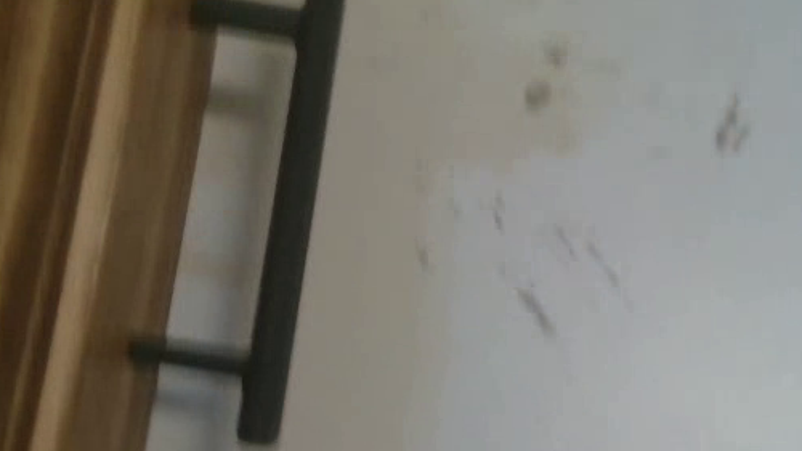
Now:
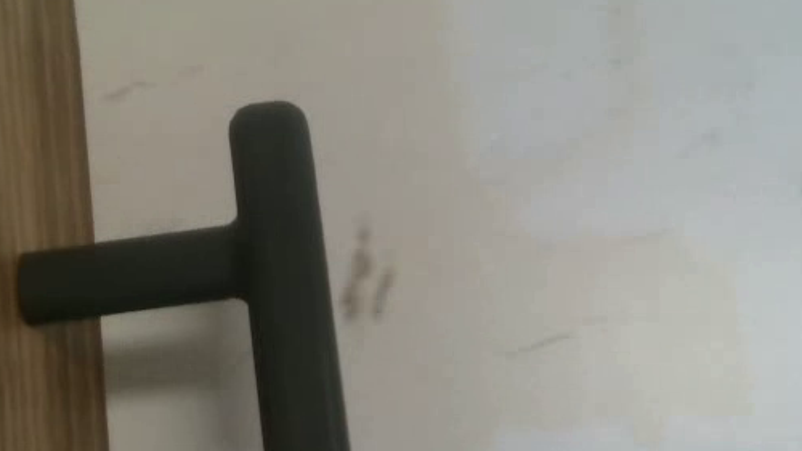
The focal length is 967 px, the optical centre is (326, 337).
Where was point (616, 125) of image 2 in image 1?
out of view
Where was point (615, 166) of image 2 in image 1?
out of view
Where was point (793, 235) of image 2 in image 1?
out of view
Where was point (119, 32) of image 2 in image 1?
out of view
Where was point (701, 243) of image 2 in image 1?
out of view
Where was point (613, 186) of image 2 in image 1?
out of view
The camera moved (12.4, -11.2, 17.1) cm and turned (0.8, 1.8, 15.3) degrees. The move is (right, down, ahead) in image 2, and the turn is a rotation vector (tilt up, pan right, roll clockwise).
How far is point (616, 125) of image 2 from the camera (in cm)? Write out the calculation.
In image 1: out of view, so can't triangulate
Depth ≈ 24.8 cm
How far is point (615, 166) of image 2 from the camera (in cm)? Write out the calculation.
In image 1: out of view, so can't triangulate
Depth ≈ 24.6 cm
